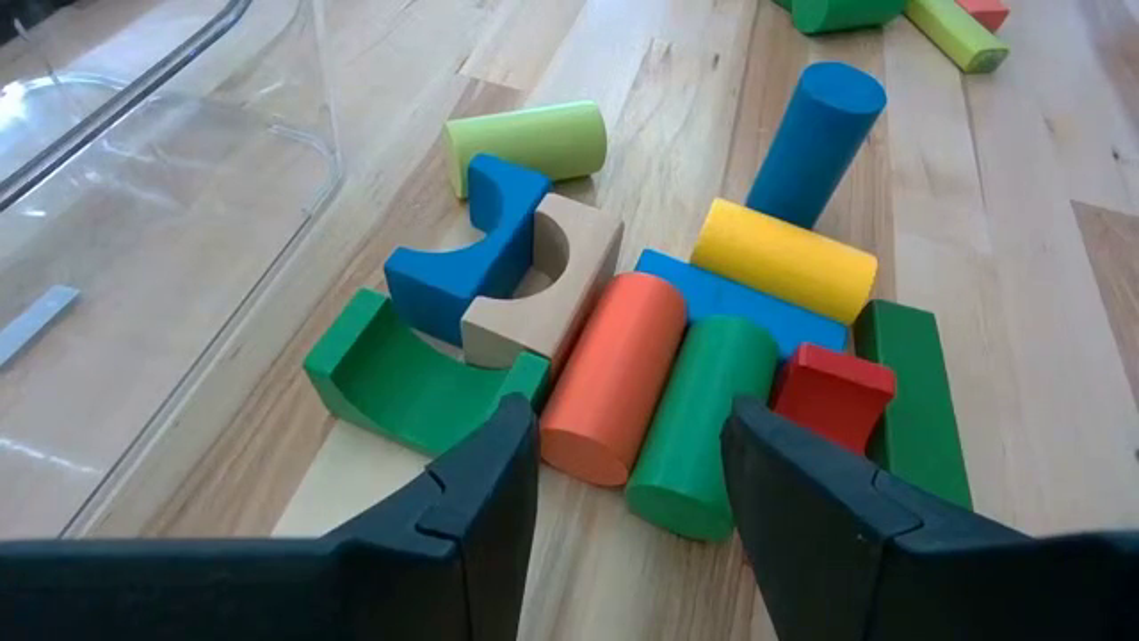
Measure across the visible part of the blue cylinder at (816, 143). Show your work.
Actual size: about 2.8 cm
Opposite edges: (778, 126), (852, 159)
Apparent size = sqrt((852 - 778)^2 + (159 - 126)^2) = 81 px
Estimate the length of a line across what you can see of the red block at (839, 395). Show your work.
Actual size: about 3.0 cm
Opposite edges: (784, 367), (879, 415)
Apparent size = sqrt((879 - 784)^2 + (415 - 367)^2) = 106 px
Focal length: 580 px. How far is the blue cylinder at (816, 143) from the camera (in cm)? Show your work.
Distance = focal length * actual size / apparent size = 580 * 2.8 / 81 = 20.0 cm
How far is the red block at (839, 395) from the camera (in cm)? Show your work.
Distance = focal length * actual size / apparent size = 580 * 3.0 / 106 = 16.4 cm
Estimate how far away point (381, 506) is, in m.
0.066
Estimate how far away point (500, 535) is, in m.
0.074
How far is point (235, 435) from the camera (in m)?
0.163
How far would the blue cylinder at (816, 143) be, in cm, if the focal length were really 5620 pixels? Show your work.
Distance = focal length * actual size / apparent size = 5620 * 2.8 / 81 = 194.3 cm
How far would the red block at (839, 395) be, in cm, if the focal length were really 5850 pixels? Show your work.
Distance = focal length * actual size / apparent size = 5850 * 3.0 / 106 = 165.6 cm
